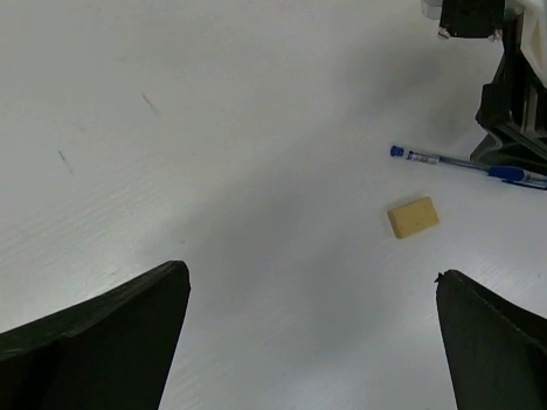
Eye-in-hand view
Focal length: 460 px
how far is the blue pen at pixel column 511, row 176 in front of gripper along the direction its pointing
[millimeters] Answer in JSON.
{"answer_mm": 182}

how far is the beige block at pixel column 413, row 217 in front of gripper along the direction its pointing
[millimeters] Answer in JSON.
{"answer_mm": 136}

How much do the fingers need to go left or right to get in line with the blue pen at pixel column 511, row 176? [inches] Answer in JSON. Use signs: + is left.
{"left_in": -5.9}

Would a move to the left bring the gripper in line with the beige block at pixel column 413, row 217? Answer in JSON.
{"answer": false}

